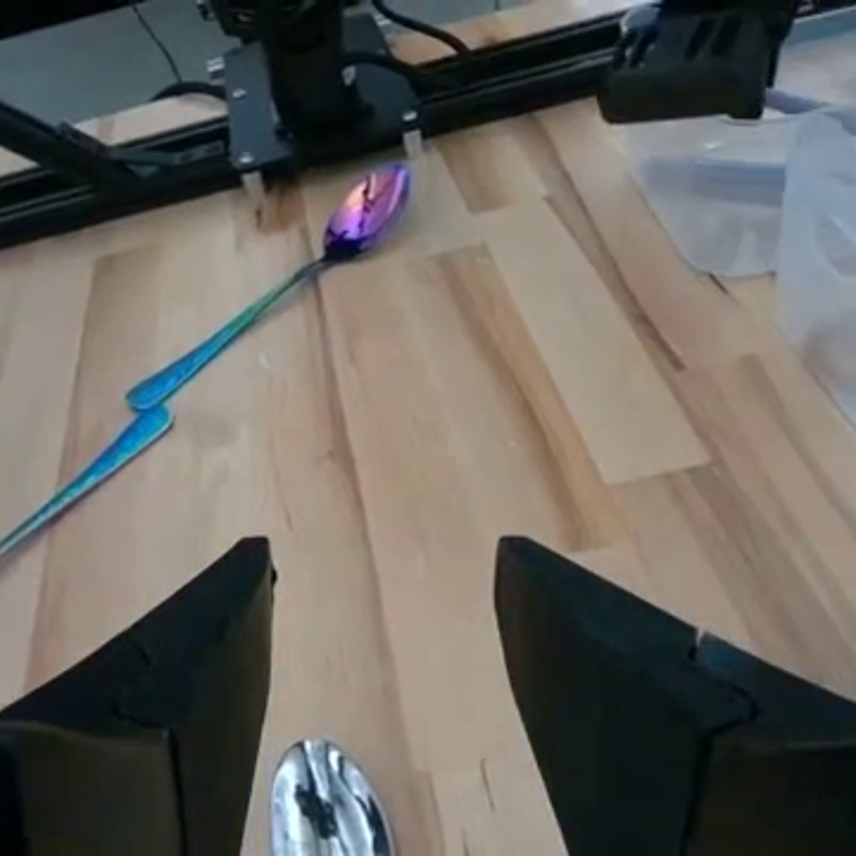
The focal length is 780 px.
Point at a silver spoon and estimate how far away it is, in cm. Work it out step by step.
Location: (317, 800)
Edges: (269, 797), (376, 797)
Size in pixels = 376 − 269 = 107 px
Actual size ≈ 3.2 cm
Depth = focal length × actual size / size in pixels = 780 × 3.2 / 107 = 23.3 cm
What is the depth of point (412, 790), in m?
0.23
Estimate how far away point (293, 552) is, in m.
0.30
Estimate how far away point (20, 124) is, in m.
0.47
